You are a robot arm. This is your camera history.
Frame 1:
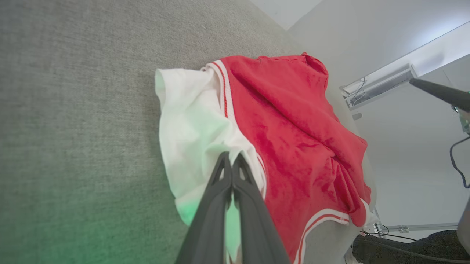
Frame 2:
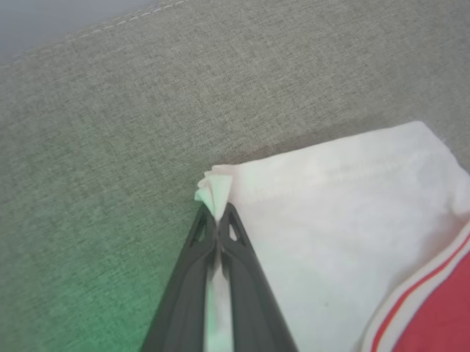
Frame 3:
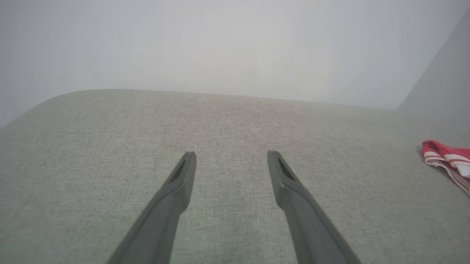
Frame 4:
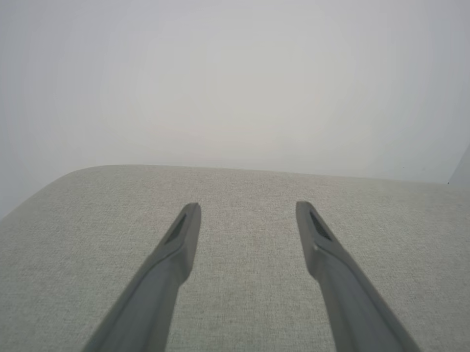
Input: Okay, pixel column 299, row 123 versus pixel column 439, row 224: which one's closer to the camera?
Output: pixel column 439, row 224
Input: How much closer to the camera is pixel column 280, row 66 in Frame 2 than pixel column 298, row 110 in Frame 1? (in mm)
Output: 85 mm
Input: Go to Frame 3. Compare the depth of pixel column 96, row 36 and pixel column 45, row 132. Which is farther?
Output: pixel column 96, row 36
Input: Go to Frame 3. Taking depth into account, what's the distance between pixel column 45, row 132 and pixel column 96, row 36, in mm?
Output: ~331 mm
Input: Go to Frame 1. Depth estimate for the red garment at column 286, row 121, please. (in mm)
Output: ~212 mm
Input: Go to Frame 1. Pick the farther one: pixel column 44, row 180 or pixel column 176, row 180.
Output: pixel column 176, row 180
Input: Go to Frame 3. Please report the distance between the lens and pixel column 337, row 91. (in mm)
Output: ~579 mm
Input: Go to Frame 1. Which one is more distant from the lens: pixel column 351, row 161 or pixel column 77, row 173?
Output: pixel column 351, row 161
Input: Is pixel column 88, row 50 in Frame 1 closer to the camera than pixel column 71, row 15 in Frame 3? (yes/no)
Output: yes
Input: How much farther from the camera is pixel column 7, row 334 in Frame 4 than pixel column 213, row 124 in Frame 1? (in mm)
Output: 71 mm
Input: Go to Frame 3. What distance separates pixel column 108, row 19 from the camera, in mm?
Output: ~404 mm
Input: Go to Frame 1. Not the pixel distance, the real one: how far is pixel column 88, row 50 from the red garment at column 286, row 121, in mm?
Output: ~186 mm
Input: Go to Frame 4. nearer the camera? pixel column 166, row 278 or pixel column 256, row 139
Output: pixel column 166, row 278
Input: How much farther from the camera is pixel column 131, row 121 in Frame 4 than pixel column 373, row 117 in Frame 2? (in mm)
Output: 483 mm
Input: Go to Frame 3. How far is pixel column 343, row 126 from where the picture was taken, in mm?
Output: ~287 mm
